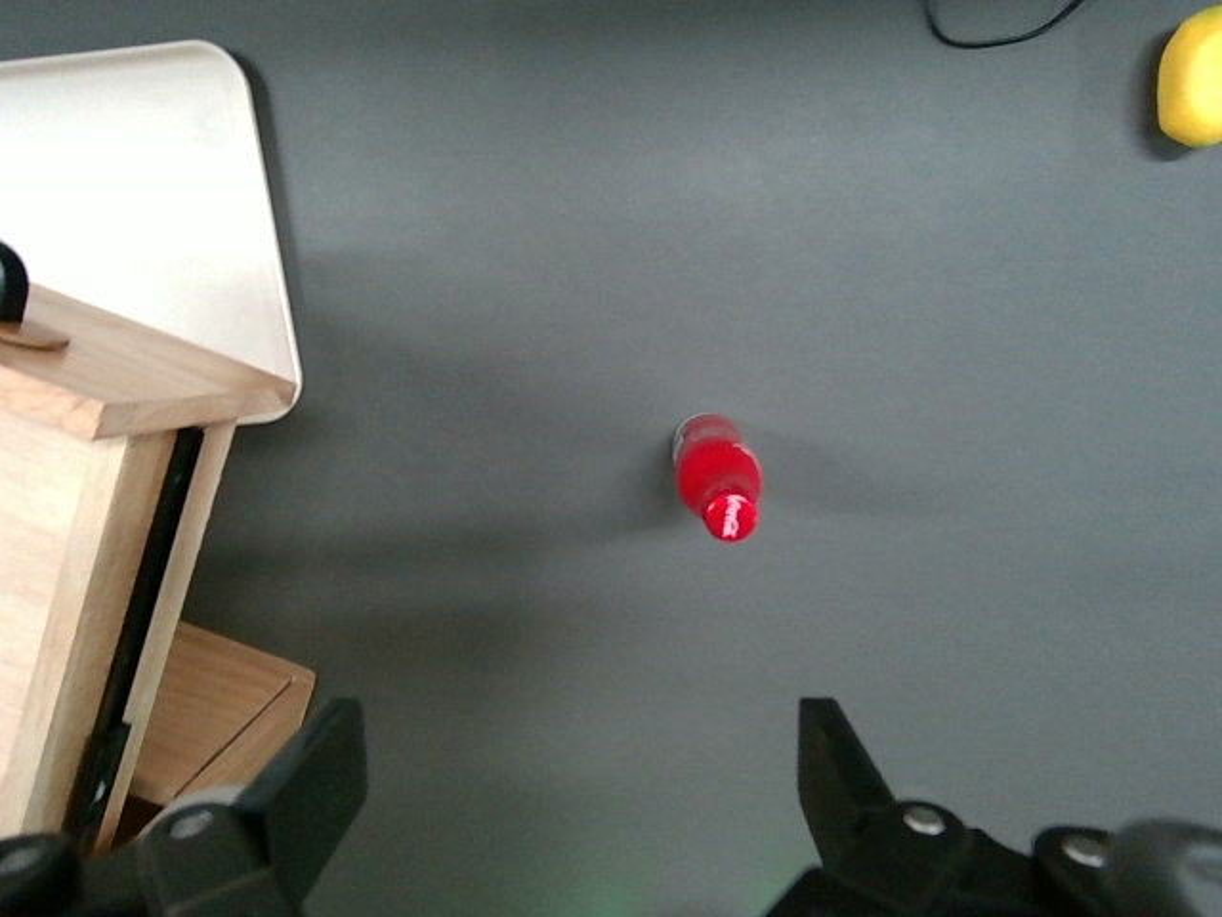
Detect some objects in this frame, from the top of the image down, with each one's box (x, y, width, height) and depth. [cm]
white tray: [0, 42, 302, 350], 54.0 cm
wooden cabinet: [0, 288, 296, 556], 29.5 cm
red bottle: [672, 415, 90, 128], 41.2 cm

